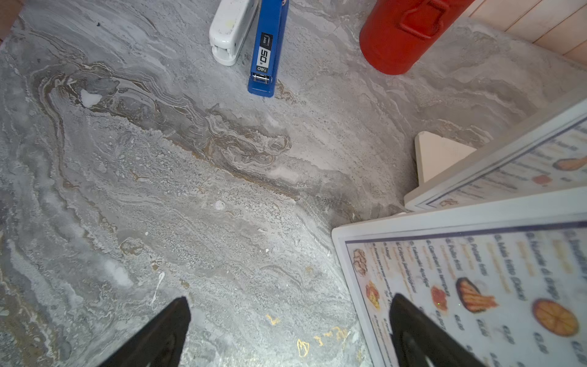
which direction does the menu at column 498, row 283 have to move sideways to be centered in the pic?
left
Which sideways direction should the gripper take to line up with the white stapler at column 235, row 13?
left
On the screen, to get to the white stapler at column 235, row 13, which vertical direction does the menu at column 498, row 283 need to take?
up
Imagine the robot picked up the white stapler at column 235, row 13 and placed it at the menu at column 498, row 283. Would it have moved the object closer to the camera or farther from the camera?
closer
